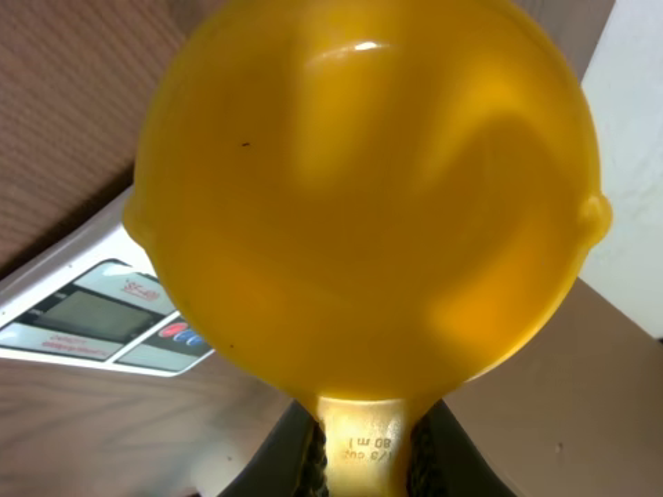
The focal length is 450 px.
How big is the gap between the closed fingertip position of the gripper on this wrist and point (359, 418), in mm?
17

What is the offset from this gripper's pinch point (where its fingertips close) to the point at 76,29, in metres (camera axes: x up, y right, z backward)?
(0.097, -0.081, -0.040)

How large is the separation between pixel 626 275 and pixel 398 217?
2.664 feet

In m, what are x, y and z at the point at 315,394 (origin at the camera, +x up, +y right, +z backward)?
(-0.026, -0.003, -0.079)

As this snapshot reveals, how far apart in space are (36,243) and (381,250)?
0.152 meters

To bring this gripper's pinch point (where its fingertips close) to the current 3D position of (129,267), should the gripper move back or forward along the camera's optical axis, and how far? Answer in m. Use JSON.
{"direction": "forward", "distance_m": 0.092}

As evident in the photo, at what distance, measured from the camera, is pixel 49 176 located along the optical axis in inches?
6.41

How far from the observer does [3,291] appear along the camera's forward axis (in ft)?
0.563

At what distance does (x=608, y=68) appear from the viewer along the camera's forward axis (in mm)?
459

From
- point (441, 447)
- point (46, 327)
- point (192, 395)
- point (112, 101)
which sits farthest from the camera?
point (192, 395)

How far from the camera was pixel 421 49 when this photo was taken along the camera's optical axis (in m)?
0.080

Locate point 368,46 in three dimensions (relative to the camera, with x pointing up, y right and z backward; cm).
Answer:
(3.6, 0.7, -8.0)

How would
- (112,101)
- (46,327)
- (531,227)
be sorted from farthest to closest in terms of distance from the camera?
(46,327) > (112,101) > (531,227)

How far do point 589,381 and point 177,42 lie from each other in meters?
0.950

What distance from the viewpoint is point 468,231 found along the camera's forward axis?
3.39 inches

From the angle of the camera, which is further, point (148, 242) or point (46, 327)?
point (46, 327)

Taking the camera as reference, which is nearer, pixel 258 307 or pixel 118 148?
pixel 258 307

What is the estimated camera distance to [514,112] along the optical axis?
84mm

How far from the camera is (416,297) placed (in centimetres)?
8.7

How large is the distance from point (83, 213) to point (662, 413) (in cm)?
101.0

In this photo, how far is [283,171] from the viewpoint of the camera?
0.087 metres

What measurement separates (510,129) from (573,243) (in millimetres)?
26

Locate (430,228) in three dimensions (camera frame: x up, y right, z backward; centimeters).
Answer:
(0.4, 2.0, -8.7)

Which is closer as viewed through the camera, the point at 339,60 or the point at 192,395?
the point at 339,60

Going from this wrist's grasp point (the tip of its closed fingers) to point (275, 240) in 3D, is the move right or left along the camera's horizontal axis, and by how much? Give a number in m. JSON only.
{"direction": "left", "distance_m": 0.018}

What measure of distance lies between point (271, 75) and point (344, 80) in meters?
0.013

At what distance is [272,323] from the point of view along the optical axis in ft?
0.282
